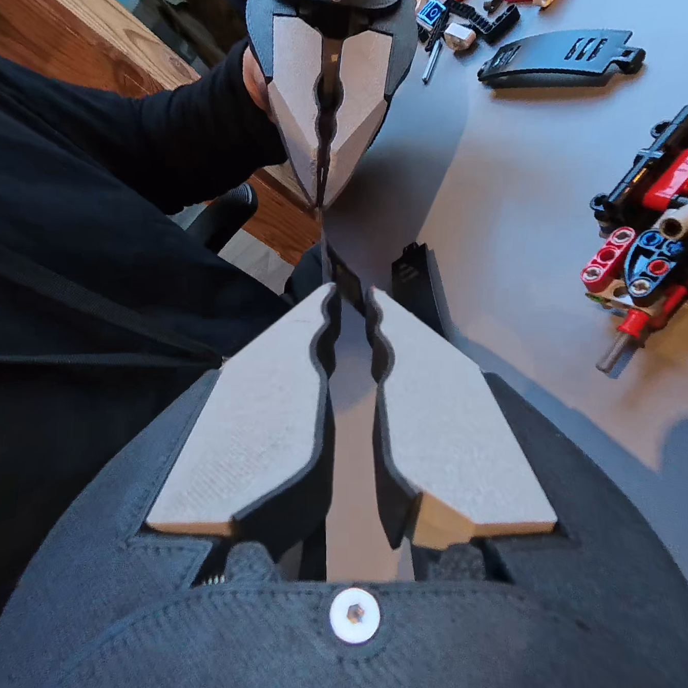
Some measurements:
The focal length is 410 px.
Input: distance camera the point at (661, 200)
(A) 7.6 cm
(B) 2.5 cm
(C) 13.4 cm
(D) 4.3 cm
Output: (C) 13.4 cm
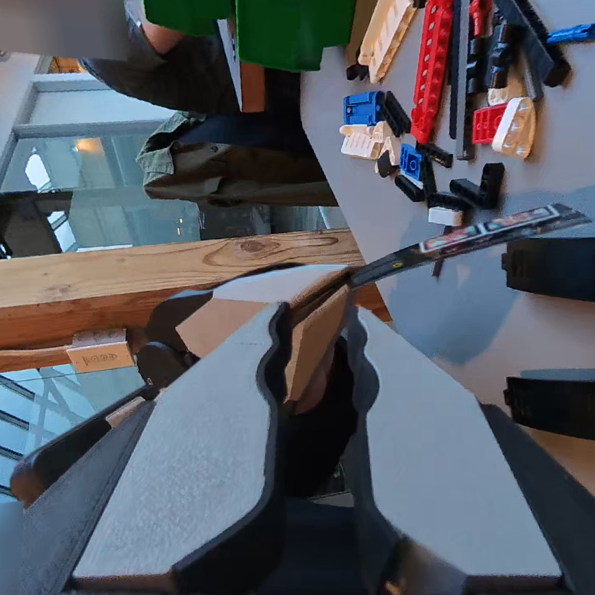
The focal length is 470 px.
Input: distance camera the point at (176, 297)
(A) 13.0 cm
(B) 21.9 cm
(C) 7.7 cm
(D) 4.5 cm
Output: (B) 21.9 cm
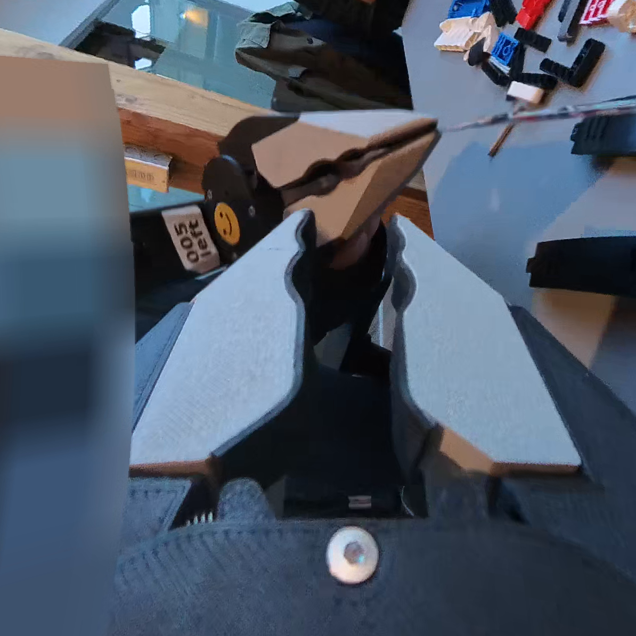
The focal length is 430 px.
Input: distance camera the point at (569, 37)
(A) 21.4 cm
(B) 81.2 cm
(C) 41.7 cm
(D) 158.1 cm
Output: (A) 21.4 cm
